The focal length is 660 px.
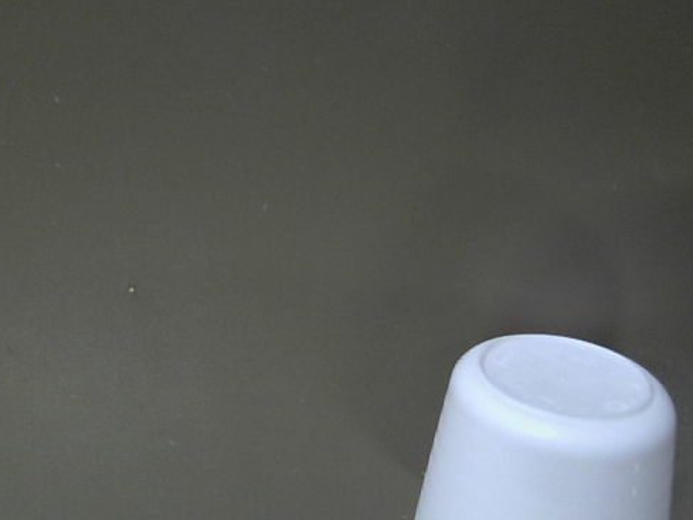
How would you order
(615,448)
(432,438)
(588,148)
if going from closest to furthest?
(615,448) → (588,148) → (432,438)

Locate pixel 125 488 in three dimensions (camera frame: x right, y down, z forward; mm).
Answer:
(-92, 95, 273)

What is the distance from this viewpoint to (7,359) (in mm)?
255

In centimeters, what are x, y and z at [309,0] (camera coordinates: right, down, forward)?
(-1.0, -6.8, 17.3)

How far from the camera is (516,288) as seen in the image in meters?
0.20

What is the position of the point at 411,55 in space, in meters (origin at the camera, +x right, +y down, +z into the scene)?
(0.017, -0.053, 0.174)

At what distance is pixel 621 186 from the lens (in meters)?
0.18

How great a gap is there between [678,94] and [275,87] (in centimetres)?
10.4

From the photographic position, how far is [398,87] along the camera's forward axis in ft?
0.58

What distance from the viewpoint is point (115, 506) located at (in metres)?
0.28

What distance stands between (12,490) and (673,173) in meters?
0.29

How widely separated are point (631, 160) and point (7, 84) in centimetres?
18.3

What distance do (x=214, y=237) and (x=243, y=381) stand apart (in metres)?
0.06

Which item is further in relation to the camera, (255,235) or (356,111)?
(255,235)

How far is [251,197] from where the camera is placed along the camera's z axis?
0.661ft

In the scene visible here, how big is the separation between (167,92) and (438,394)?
127mm

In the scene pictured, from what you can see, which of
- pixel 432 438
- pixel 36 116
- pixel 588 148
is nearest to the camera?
pixel 588 148

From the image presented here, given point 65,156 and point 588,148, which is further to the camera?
point 65,156

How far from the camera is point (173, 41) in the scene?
0.19m

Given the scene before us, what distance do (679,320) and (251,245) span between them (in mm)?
129

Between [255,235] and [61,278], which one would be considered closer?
[255,235]

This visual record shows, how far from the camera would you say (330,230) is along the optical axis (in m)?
0.20

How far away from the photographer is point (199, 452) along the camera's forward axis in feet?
0.83
